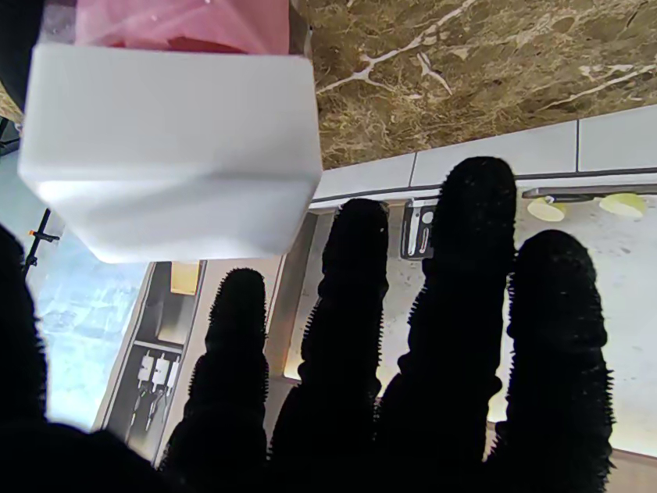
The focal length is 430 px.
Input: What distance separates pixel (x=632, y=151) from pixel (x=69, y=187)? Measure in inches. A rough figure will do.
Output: 26 in
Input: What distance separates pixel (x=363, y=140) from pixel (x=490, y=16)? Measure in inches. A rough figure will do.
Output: 10 in
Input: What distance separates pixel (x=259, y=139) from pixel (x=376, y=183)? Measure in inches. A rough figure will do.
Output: 26 in
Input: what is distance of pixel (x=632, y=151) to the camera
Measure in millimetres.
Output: 572 mm
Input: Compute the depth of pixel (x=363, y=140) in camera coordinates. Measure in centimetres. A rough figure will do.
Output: 61 cm
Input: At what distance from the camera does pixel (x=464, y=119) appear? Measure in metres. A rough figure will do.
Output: 0.53 m
